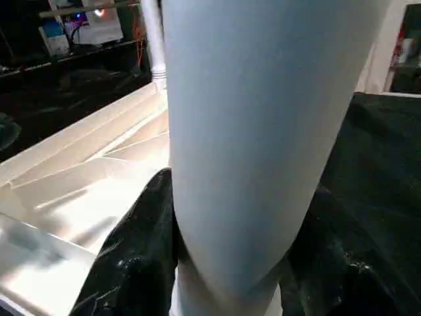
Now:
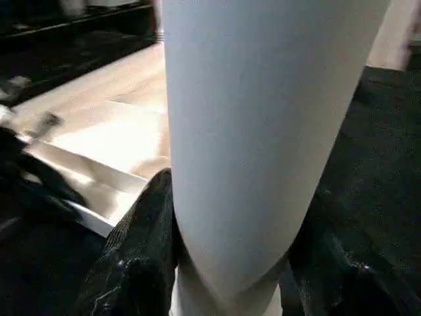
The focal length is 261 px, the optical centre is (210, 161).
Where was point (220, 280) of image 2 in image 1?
moved
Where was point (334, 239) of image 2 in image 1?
on the gripper
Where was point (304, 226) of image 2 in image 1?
on the gripper
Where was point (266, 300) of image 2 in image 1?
on the gripper
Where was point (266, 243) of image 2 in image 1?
on the gripper
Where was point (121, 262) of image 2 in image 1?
on the gripper
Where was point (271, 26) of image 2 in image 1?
out of view
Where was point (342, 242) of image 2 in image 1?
on the gripper
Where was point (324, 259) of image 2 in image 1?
on the gripper
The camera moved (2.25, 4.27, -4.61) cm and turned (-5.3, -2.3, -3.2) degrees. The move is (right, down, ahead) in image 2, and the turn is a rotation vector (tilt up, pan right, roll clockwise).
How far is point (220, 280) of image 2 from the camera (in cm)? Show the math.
In image 1: it moved, so can't triangulate
Depth by eye: about 7.4 cm
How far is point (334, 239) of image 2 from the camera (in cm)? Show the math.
In image 1: it moves with the camera, so can't triangulate
Depth by eye: about 6.0 cm
